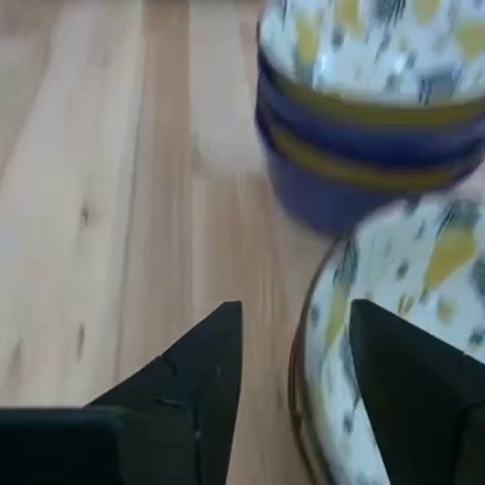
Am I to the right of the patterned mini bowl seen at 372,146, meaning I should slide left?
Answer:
No.
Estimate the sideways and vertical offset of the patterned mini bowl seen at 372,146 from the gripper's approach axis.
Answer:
Shift 3.5 cm to the right and 3.3 cm up.
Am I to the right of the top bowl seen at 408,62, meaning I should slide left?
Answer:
No.
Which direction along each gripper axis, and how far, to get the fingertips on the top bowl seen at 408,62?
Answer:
In the gripper's frame, the offset from the fingertips to the top bowl seen at 408,62 is 7.0 cm to the right, 6.9 cm up and 16.1 cm forward.
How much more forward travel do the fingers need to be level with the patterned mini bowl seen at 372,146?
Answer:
8.5 cm more.
